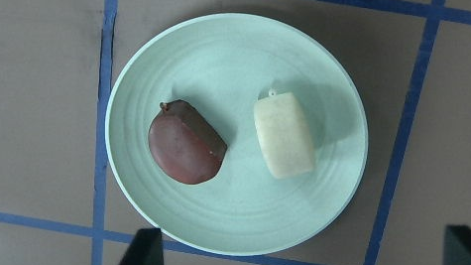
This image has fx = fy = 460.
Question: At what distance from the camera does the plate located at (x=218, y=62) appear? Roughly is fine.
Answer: 14 inches

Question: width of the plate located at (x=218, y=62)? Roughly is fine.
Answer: 8 inches

